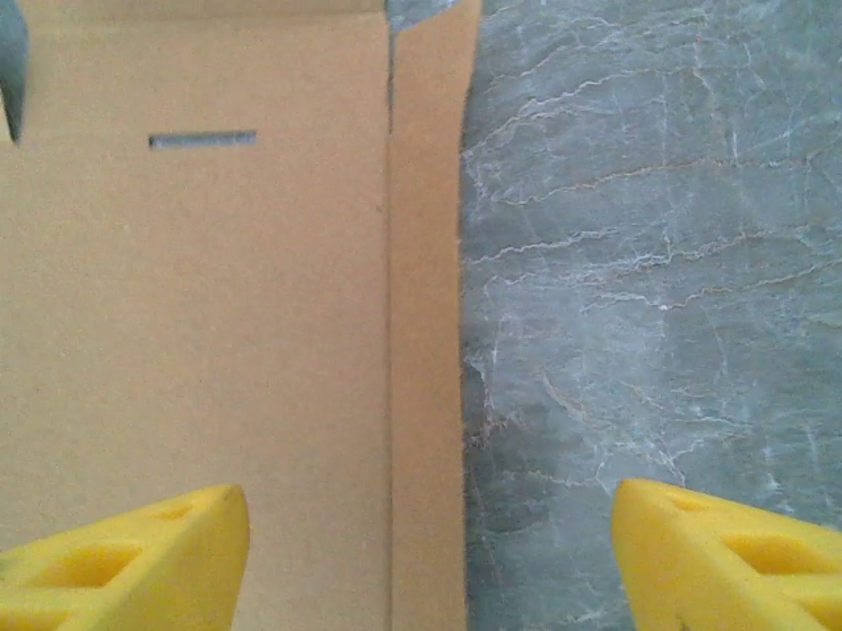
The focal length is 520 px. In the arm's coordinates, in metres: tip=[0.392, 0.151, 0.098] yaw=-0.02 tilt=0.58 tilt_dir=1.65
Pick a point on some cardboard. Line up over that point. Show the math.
Cardboard: pixel (229, 296)
Going straight down, the gripper lands at: (443, 446)
Error right in the picture ≈ -0.075 m
Error up in the picture ≈ 0.052 m
Picture right, in the arm's axes = (cos(yaw), sin(yaw)) = (cos(-0.02), sin(-0.02)) = (1.000, -0.020)
Picture up, in the arm's axes = (-sin(yaw), cos(yaw)) = (0.020, 1.000)
Move = error right * picture right + error up * picture up = -0.075 * (1.000, -0.020) + 0.052 * (0.020, 1.000) = (-0.074, 0.053) m
New position = tip + move = (0.392, 0.151) + (-0.074, 0.053) = (0.318, 0.204) m
Length of the move = sqrt((-0.074)^2 + 0.053^2) = 0.091 m
Lined up already (within 0.02 m)? 0.091 >= 0.02, so no
